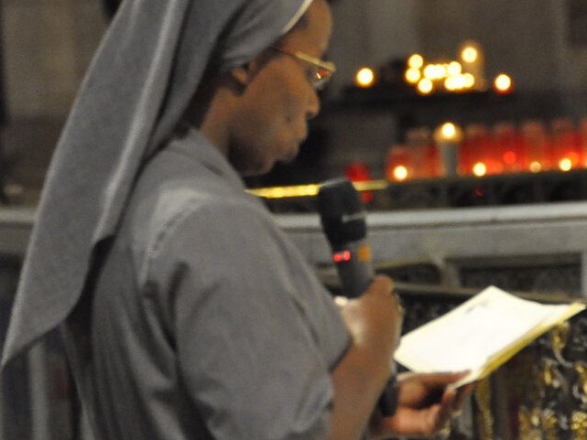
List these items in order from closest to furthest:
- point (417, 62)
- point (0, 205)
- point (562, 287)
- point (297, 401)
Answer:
point (297, 401) < point (562, 287) < point (0, 205) < point (417, 62)

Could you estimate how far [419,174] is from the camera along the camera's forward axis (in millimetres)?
16541

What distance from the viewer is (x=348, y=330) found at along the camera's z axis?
450 centimetres

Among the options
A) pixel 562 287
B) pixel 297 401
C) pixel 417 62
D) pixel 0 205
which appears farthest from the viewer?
pixel 417 62

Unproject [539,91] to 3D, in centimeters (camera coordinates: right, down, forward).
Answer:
(156, -81, 2081)

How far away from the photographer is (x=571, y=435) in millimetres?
8265

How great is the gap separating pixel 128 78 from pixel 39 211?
0.23 metres

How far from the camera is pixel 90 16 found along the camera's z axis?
2117 cm

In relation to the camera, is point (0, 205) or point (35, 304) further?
point (0, 205)

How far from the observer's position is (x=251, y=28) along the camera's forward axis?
4.42 meters

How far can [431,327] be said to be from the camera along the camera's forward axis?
5941 millimetres

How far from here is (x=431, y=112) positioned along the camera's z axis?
19708 mm

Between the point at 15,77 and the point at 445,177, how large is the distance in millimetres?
8210

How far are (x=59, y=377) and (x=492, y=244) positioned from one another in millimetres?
3120

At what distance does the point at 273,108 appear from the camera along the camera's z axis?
4.60m

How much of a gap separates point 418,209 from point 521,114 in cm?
725

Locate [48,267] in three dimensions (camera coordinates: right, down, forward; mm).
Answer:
(-336, 65, 4511)

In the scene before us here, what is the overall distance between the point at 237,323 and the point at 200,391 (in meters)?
0.10

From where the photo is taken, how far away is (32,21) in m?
21.3

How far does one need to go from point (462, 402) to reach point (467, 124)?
14.9 metres

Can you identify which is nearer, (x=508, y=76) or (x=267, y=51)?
(x=267, y=51)

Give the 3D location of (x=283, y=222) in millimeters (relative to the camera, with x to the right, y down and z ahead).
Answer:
(-32, 9, 10341)
